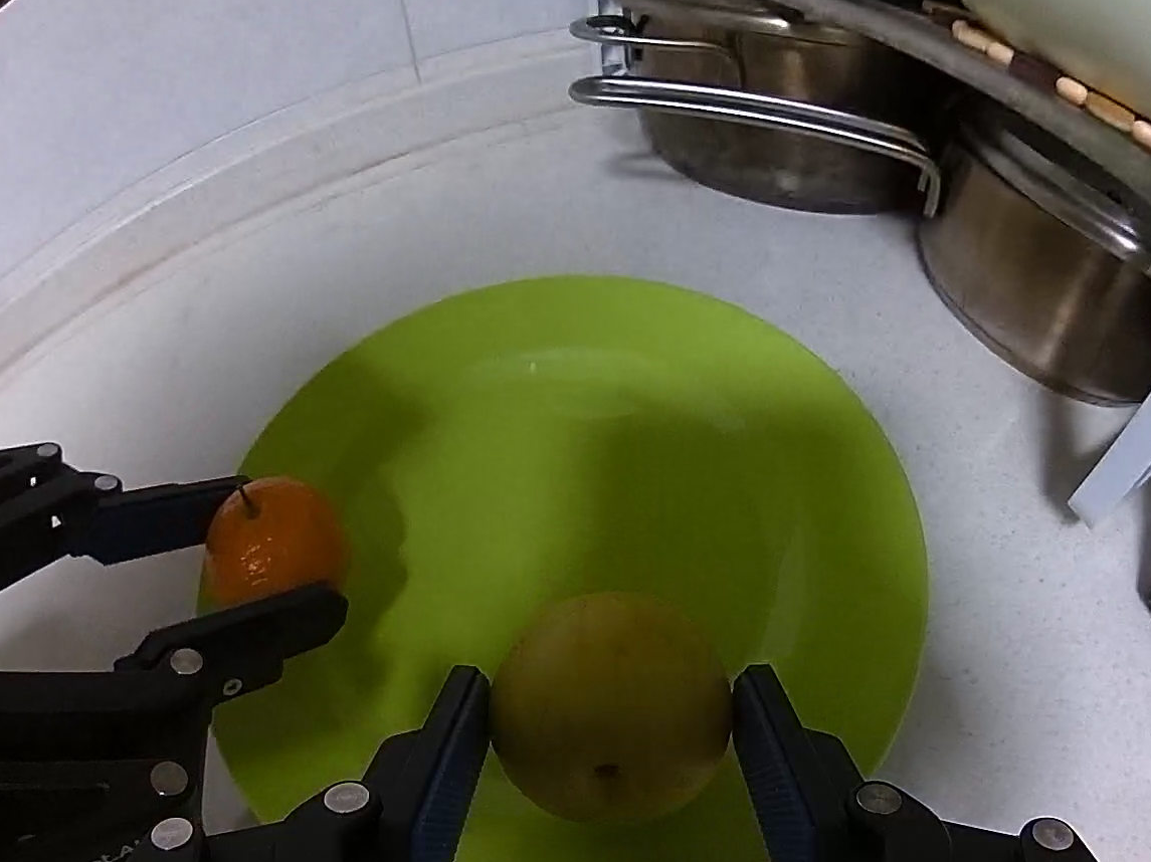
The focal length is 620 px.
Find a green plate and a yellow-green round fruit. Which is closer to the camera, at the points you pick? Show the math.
Green plate: pixel (603, 425), depth: about 20.6 cm
Yellow-green round fruit: pixel (610, 706), depth: about 9.8 cm
Depths: 9.8 < 20.6
Closer to the camera: yellow-green round fruit
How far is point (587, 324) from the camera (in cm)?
22.2
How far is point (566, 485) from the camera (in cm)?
19.5
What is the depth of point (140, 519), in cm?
12.7
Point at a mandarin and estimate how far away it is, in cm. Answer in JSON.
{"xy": [278, 541], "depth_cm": 14.0}
